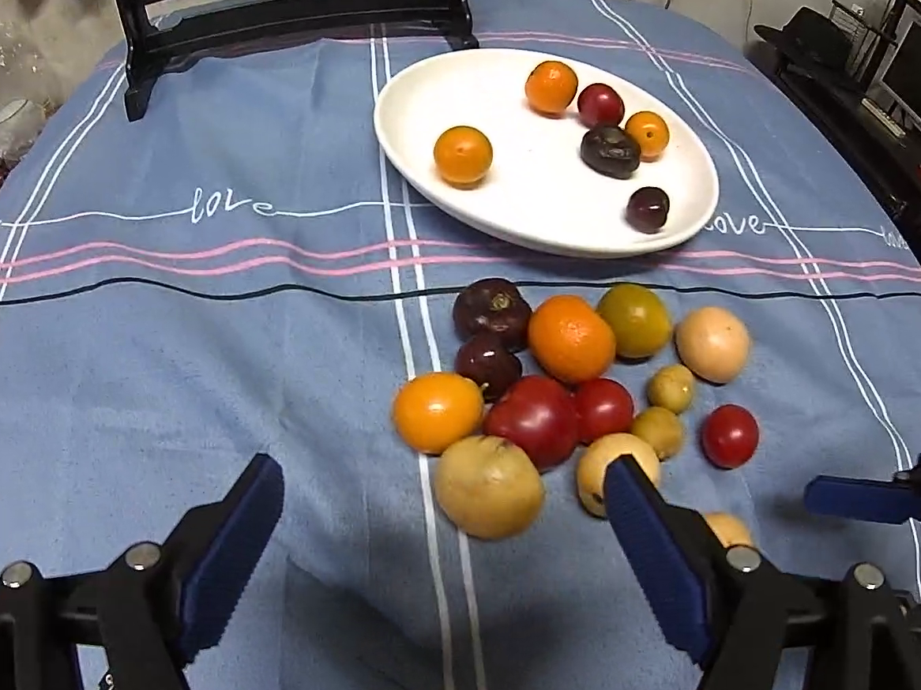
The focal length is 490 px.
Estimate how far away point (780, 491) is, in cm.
20.6
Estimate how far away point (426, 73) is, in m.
0.355
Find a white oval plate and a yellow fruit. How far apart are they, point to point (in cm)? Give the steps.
White oval plate: at (528, 177), depth: about 32.1 cm
Yellow fruit: at (490, 488), depth: about 17.2 cm
Gap across the image: about 16.9 cm
Depth gap = 32.1 - 17.2 = 14.9 cm
Distance = sqrt(gap across the image^2 + depth gap^2) = sqrt(16.9^2 + 14.9^2) = 22.5 cm
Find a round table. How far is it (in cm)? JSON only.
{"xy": [126, 381], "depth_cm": 21.8}
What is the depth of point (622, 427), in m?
0.209
